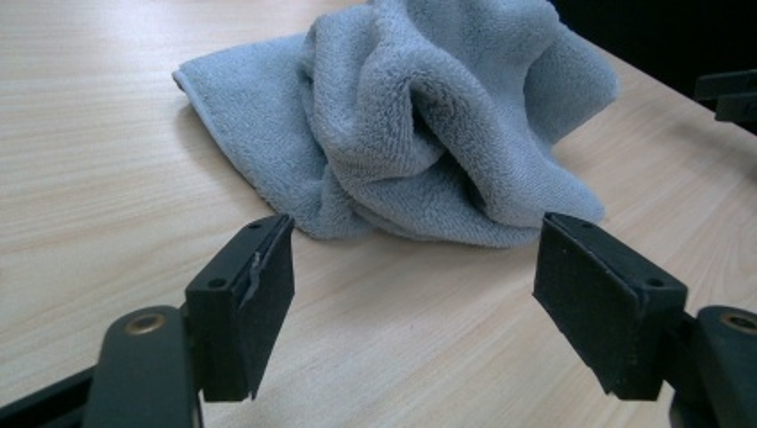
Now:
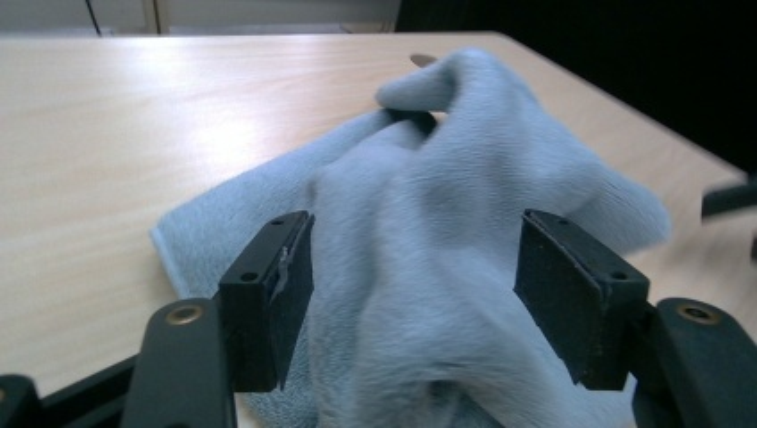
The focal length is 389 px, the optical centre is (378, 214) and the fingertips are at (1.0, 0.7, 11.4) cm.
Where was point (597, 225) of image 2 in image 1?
[556, 81]
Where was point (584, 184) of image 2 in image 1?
[541, 25]
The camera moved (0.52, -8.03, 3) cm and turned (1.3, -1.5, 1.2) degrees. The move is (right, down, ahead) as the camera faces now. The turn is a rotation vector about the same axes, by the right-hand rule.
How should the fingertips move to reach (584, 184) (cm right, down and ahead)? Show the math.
Match in image 1: (541, 25)
Lens distortion: small
With the camera's turn undone = (541, 25) rotated by (-1.3, 1.5, -1.2) degrees = (547, 30)
Disparity in y = 30 - 184 = -154 px
Pixels from centre = 30 - 214 = -184 px
Depth = (focal length * move down - pixels from centre * move ahead) / disparity = (389 * (-8.03) - (-184) * 3) / (-154) = (-3123.67 - (-552)) / (-154) = -2571.67 / (-154) = 16.7 cm
Right of the camera = (x - centre x) * depth / focal length = (584 - 378) * 16.7 / 389 = 8.8 cm
Down from the camera = (y - centre y) * depth / focal length = (184 - 214) * 16.7 / 389 = -1.3 cm
Offset = (right, down, depth) - fingertips = (8.8, -1.3, 16.7) - (1.0, 0.7, 11.4) = (7.8, -2.0, 5.3) cm
Between the fingers? no
